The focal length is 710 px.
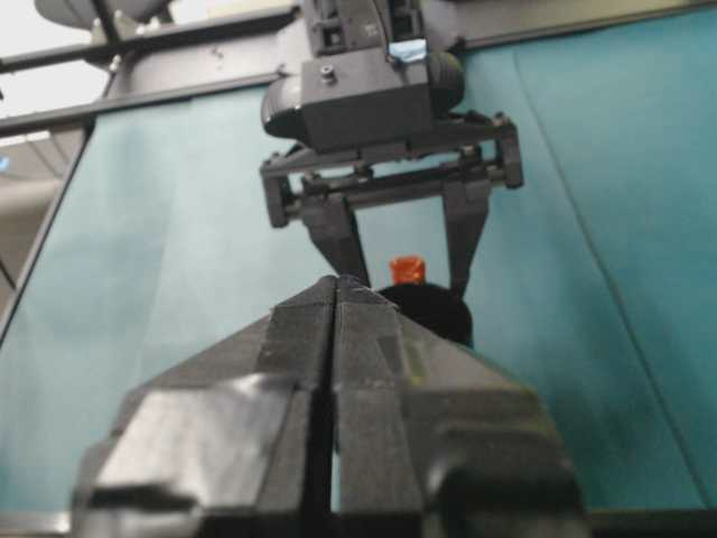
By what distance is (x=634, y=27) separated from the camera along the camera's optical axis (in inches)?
30.30

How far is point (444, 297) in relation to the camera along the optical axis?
0.403 m

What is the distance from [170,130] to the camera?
0.755 meters

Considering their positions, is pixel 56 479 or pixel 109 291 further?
pixel 109 291

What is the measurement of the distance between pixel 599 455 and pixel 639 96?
41.0cm

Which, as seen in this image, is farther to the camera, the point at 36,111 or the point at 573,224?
the point at 36,111

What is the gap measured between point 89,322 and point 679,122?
20.96 inches

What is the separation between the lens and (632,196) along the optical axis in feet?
1.828

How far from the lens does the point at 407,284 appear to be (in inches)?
16.30

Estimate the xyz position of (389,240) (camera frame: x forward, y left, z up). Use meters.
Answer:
(0.562, -0.013, 0.049)

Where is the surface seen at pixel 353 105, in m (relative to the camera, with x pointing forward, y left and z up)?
(0.287, 0.008, 0.080)

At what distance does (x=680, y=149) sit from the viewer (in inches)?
23.37

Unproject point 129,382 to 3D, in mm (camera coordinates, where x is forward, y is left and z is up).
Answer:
(492, 171, -57)

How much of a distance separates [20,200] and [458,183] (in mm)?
577

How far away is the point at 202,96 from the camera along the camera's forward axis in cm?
80.1

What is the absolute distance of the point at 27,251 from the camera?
26.12 inches

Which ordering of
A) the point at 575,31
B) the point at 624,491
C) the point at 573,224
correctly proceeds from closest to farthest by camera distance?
the point at 624,491 < the point at 573,224 < the point at 575,31

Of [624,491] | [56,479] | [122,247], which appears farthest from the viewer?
[122,247]

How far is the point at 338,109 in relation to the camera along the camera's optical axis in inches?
11.35

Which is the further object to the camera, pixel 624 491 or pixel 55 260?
pixel 55 260

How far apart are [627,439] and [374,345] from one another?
353mm

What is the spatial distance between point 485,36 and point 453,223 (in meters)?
0.529

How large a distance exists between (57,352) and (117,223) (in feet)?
0.521
